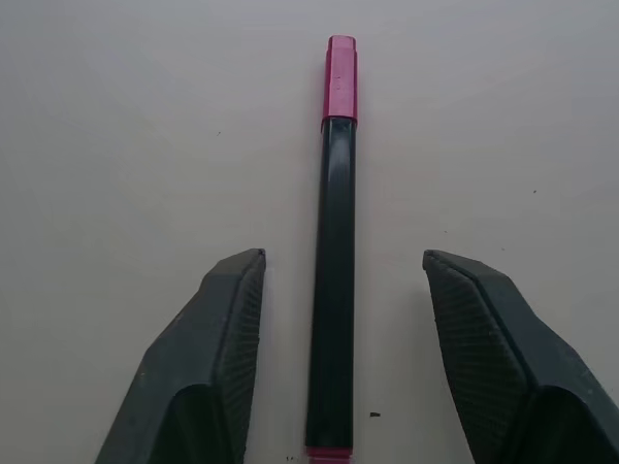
Question: Can you tell how far the black marker near (334, 282) is from the camera? Measure in m. A rough figure will do.
Answer: around 0.10 metres

Question: what depth is the red cap near (340, 78) at
Measure in m. A rough figure will do.
Answer: around 0.12 metres

Question: Tell me how far into the scene the spot at (283, 388) sits, measured from the camera. Measure in m. A rough figure will do.
Answer: around 0.10 metres

Question: i need the depth for the spot at (396, 390)
Measure in m. A rough figure will do.
Answer: around 0.10 metres

Question: Estimate the true distance between the red cap near (340, 78) and the spot at (283, 388). Measure in m. A rough figure will do.
Answer: around 0.09 metres

Question: Guess how far the spot at (324, 44) is from the lens. Measure in m. A rough figure will do.
Answer: around 0.14 metres

Question: How much distance separates the camera from the spot at (379, 356)? Measure in m. A rough figure will do.
Answer: around 0.10 metres

